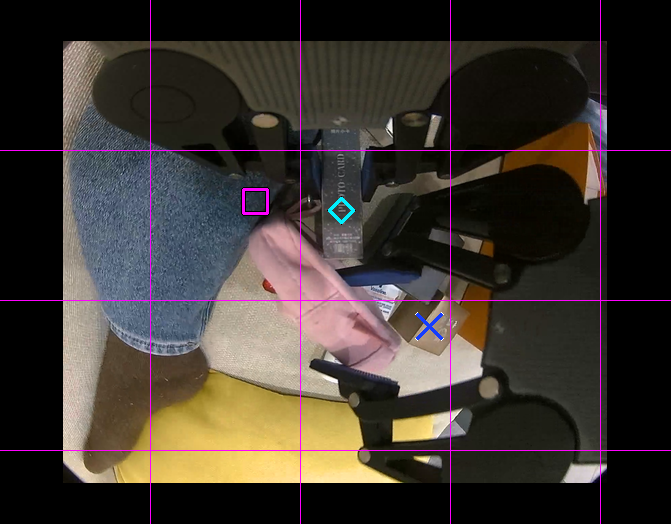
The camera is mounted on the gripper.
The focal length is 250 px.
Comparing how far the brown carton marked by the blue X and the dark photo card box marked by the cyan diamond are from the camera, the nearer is the dark photo card box.
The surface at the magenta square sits 13.1 cm from the camera.
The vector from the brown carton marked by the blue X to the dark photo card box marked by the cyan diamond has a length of 15.0 cm.
